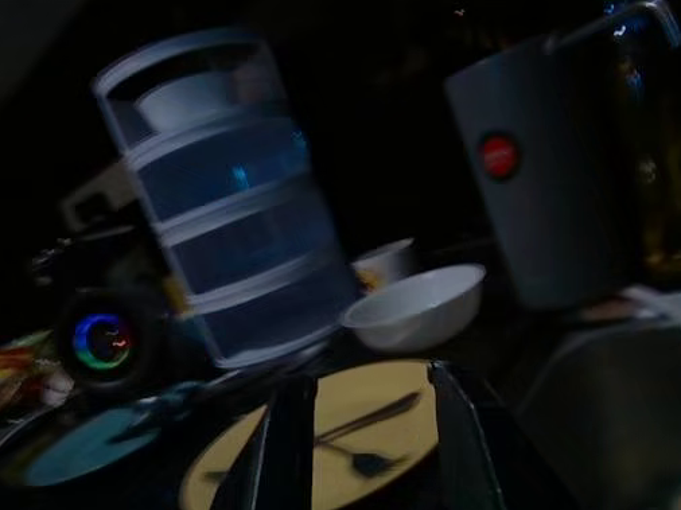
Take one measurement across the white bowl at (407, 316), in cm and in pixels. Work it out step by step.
Real size ≈ 13.2 cm
Edge pixels: (358, 337), (480, 288)
Size in the image = √((480 - 358)² + (337 - 288)²) = 131 px
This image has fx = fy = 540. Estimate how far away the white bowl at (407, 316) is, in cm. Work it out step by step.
Depth = focal length × real size / size in the image = 540 × 13.2 / 131 = 54.4 cm
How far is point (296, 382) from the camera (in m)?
0.099
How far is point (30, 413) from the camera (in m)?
0.927
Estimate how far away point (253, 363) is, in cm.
71.9
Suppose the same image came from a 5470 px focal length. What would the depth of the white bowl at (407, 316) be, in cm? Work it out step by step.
Depth = focal length × real size / size in the image = 5470 × 13.2 / 131 = 551.2 cm
